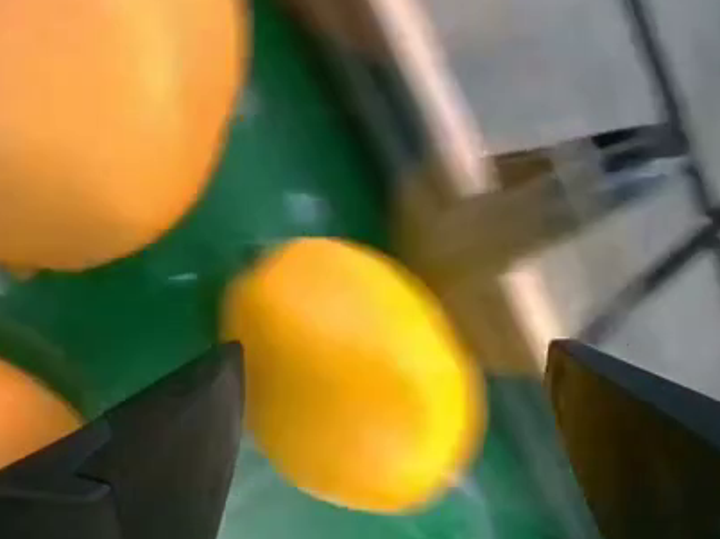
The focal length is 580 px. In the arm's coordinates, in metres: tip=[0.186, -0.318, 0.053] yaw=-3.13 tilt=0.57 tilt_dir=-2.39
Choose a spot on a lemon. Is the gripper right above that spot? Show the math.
Lemon: at (362, 378)
Spot straight below the gripper: (391, 361)
Gap right in the image: about -0.005 m
Gap up in the image: about -0.004 m
Image right, in the arm's axes = (cos(yaw), sin(yaw)) = (cos(-3.13), sin(-3.13)) = (-1.000, -0.012)
Image up, in the arm's axes = (-sin(yaw), cos(yaw)) = (0.012, -1.000)
Move = gap right * image right + gap up * image up = -0.005 * (-1.000, -0.012) + (-0.004) * (0.012, -1.000) = (0.005, 0.004) m
Goal = tip + move = (0.186, -0.318) + (0.005, 0.004) = (0.191, -0.314) m
Distance to move = sqrt(0.005^2 + 0.004^2) = 0.006 m
Lined up (within 0.02 m)? 0.006 < 0.02, so yes
